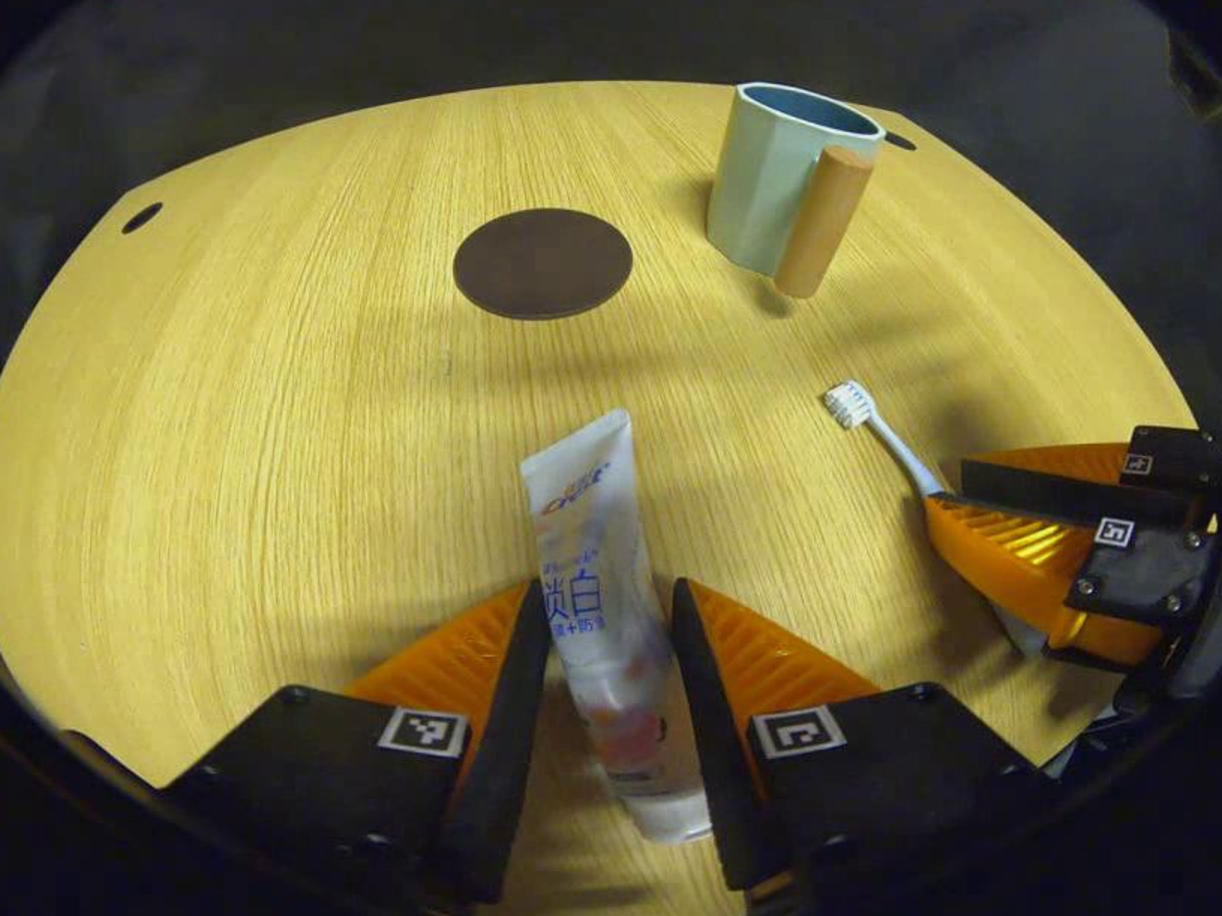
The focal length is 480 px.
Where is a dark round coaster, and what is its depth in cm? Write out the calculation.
Location: (543, 261)
Edges: (453, 263), (630, 263)
Span in the image = 630 - 453 = 177 px
Actual span ≈ 8.3 cm
Distance from the camera = focal length · actual span / span in the image = 480 · 8.3 / 177 = 22.5 cm
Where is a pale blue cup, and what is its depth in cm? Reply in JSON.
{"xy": [790, 122], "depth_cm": 14.8}
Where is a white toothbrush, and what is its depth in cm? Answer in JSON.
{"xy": [850, 407], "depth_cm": 17.1}
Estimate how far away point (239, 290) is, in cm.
19.8
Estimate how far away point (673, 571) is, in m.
0.142
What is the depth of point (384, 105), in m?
0.349
